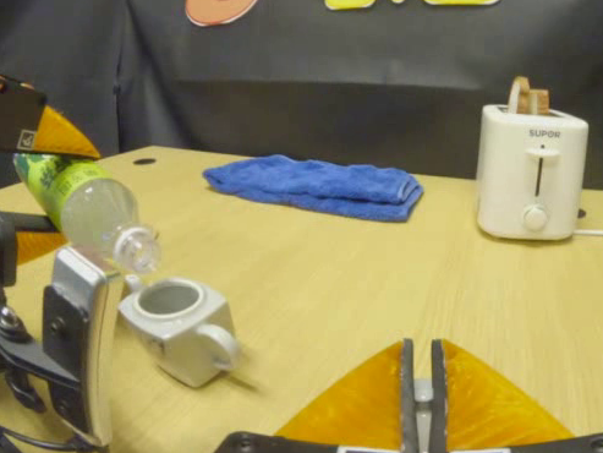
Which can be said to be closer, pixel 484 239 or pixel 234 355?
pixel 234 355

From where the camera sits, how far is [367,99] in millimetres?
676

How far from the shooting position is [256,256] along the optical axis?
1.420ft

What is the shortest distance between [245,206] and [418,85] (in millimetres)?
374

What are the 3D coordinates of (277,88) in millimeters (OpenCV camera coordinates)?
(-65, -319, 774)

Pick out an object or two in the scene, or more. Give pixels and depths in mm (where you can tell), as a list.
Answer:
- teapot [179,325]: 220 mm
- bottle [87,202]
- folded blue towel [313,186]: 583 mm
- white toaster [531,173]: 370 mm

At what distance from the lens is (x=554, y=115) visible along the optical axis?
406mm

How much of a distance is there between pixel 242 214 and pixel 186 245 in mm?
119

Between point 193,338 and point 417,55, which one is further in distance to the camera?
point 417,55

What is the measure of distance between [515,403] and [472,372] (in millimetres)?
24

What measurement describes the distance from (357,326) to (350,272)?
9.5 centimetres

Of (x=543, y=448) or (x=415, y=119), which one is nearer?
(x=543, y=448)

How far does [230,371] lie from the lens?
0.855 feet

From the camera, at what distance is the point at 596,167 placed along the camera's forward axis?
514 millimetres

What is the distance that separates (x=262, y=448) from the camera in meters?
0.080

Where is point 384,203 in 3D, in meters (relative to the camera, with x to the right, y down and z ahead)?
(0.116, -0.036, 0.536)

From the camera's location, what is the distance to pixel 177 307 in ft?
0.870

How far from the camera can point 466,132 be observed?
603mm
